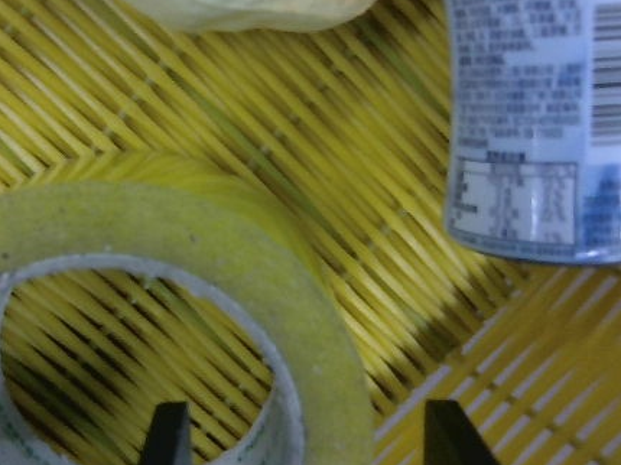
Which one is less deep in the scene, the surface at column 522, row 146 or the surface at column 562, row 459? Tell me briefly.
The surface at column 522, row 146, by the look of it.
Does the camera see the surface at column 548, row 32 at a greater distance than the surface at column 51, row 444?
No
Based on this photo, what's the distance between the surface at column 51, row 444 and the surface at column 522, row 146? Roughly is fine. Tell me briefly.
It comes to 15 cm.
